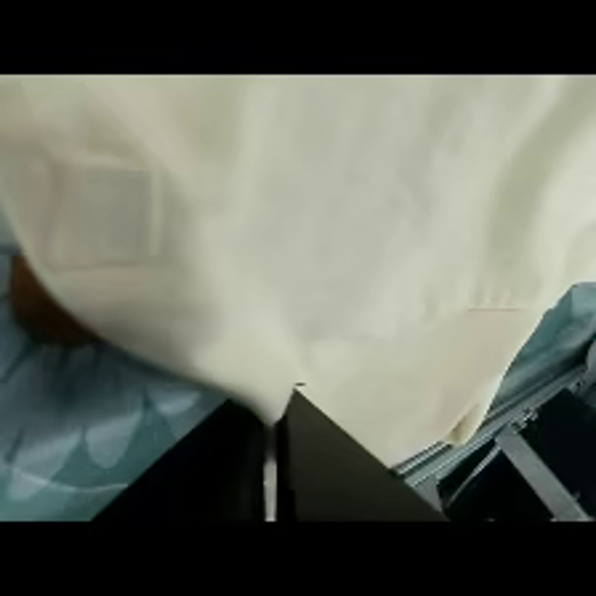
Question: Roughly how far is the spot at (560, 496) from the spot at (554, 416) in the actual scene?
[A] 0.08 m [B] 0.16 m [C] 0.12 m
Answer: [A]

Question: I need the actual distance from the spot at (533, 458) to the spot at (594, 469), not the on-screen one.
[A] 0.03 m [B] 0.05 m
Answer: [B]

Question: How far is it from the spot at (586, 429) over to the spot at (552, 453)?
[A] 0.02 m [B] 0.05 m
Answer: [B]

